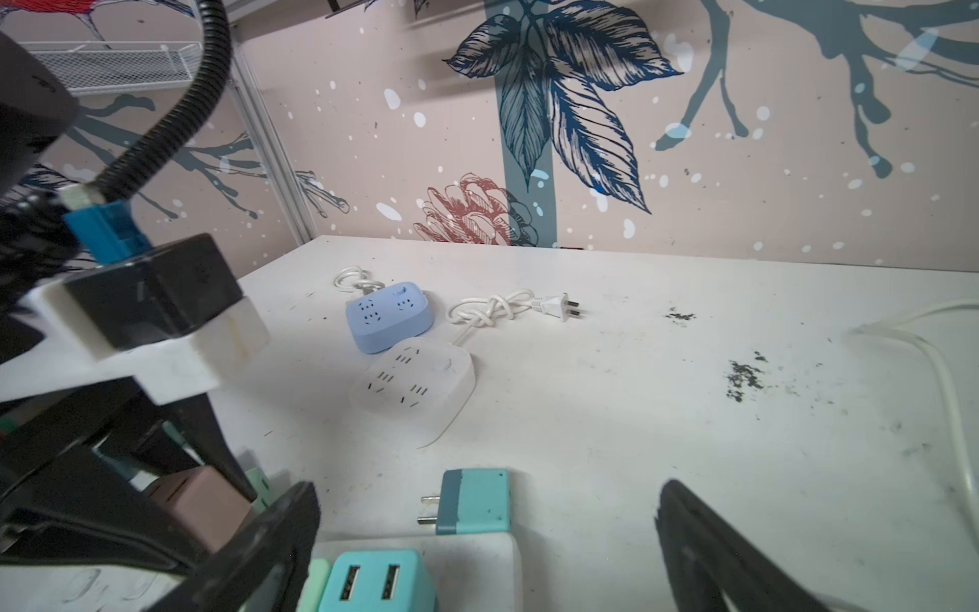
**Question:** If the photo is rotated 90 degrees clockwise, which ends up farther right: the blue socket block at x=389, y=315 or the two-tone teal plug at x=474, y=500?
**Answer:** the blue socket block

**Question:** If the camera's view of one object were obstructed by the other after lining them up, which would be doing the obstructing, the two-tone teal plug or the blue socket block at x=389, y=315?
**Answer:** the two-tone teal plug

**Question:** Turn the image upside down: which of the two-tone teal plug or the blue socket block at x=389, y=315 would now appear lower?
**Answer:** the blue socket block

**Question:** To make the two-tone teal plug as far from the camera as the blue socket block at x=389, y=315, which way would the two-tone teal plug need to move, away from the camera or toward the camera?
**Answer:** away from the camera

